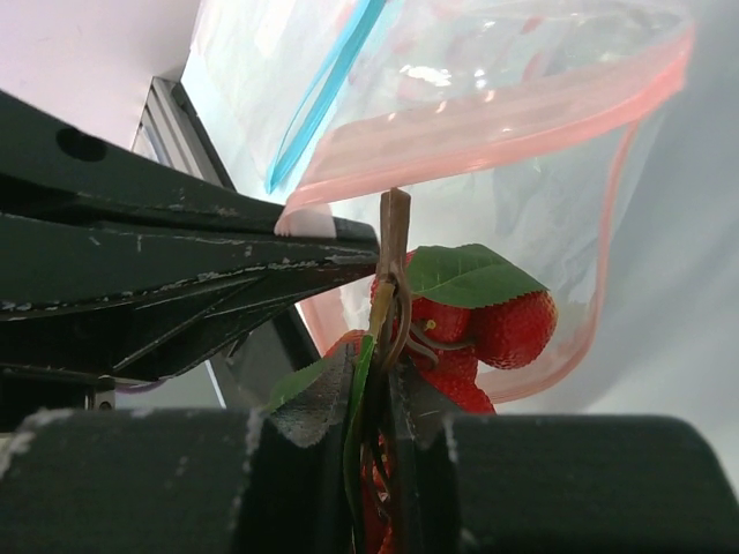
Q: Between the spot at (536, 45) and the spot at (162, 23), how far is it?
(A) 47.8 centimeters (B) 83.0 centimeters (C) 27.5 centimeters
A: A
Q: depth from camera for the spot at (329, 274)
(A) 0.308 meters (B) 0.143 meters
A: B
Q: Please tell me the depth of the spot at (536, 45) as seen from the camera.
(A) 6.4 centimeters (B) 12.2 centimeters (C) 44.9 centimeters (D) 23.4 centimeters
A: D
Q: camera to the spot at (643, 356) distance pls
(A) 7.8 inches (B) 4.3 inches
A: A
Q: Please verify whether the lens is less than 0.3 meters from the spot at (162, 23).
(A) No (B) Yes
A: A
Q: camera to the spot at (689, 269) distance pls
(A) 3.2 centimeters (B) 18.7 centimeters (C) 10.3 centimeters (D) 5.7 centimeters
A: B
